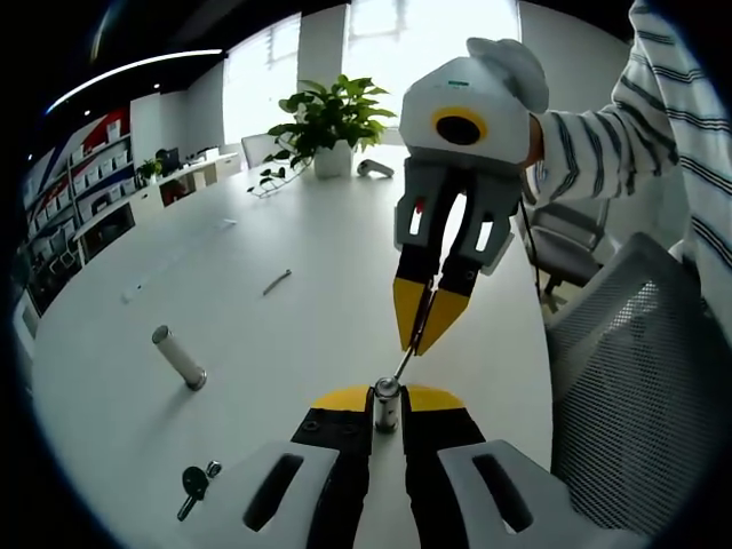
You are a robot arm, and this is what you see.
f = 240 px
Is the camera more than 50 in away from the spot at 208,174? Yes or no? Yes
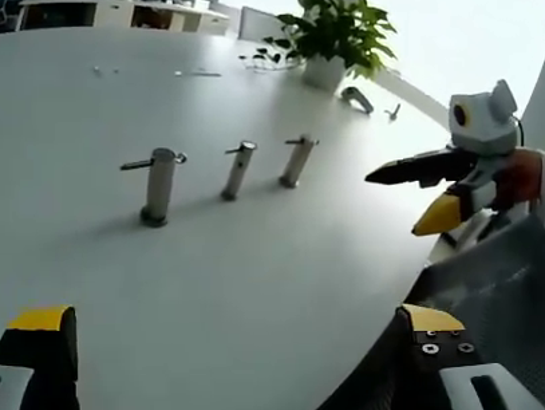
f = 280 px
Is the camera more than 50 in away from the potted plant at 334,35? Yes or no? No
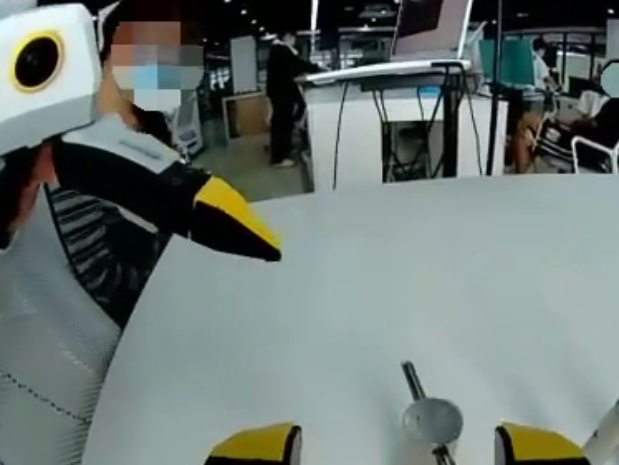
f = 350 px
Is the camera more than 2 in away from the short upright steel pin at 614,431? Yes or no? Yes
